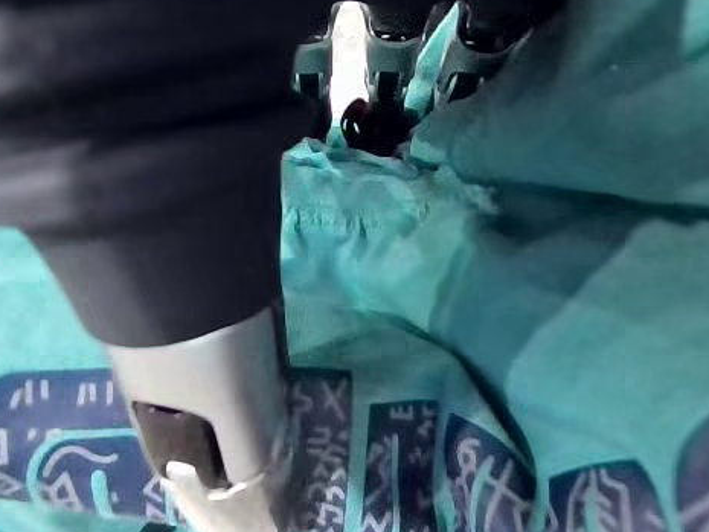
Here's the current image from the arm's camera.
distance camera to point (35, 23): 3.8 centimetres.
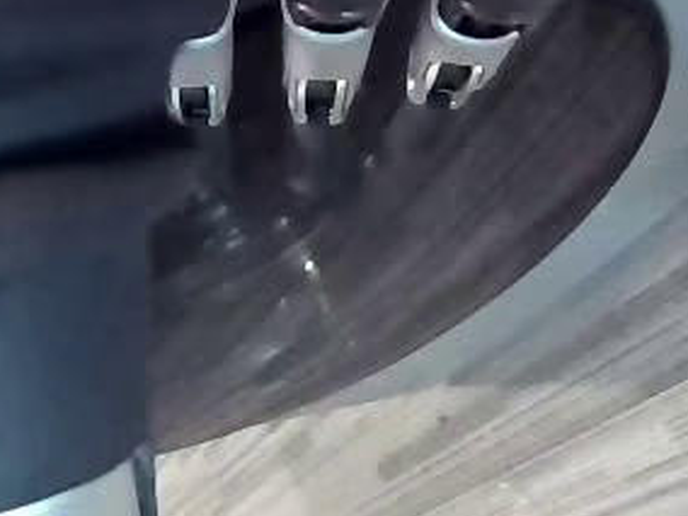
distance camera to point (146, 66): 6.5 centimetres.
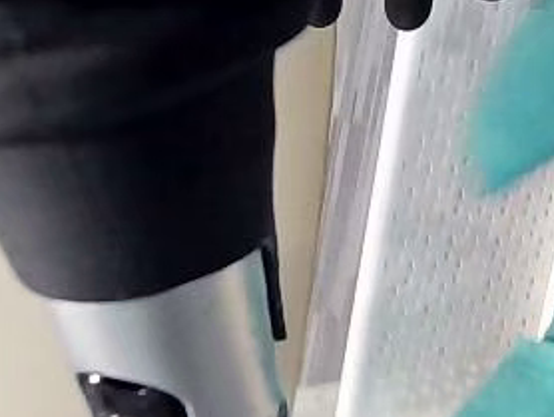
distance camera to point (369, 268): 34.2 centimetres.
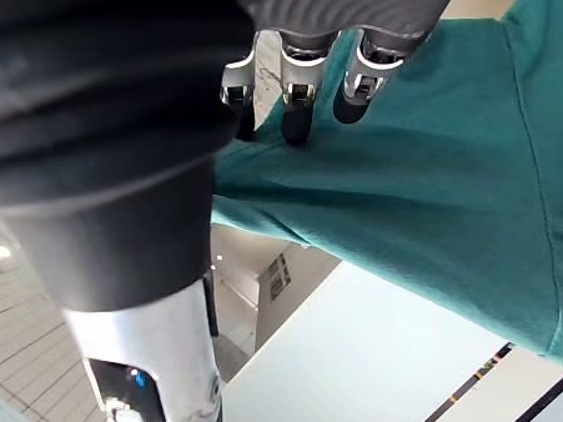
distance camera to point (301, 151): 13.4 centimetres.
